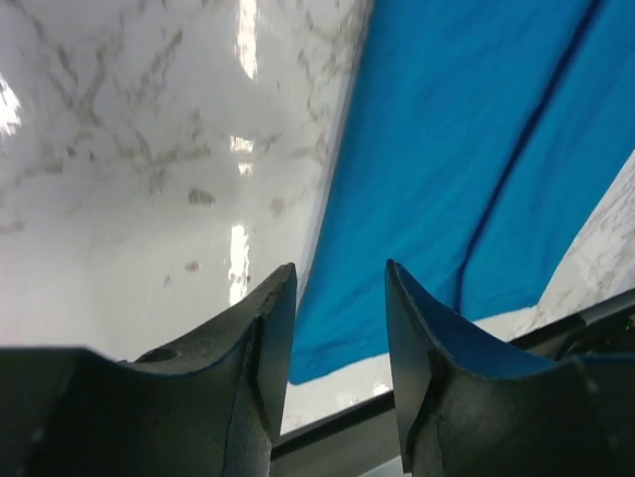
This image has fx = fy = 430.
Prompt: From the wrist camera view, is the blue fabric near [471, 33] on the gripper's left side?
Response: No

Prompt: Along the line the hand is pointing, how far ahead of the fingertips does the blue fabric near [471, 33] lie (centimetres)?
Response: About 8 cm

